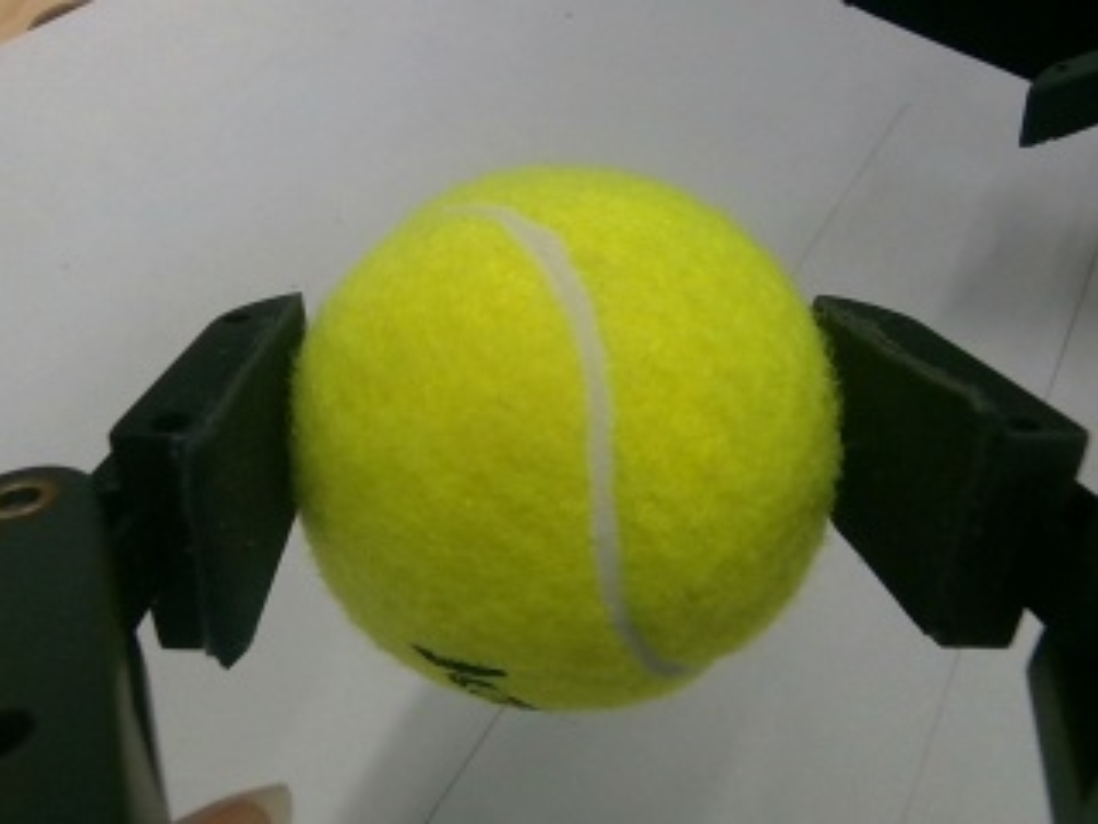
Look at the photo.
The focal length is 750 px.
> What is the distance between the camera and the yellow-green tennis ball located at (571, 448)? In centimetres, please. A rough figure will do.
8 cm
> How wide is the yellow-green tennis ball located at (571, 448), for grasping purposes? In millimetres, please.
65 mm
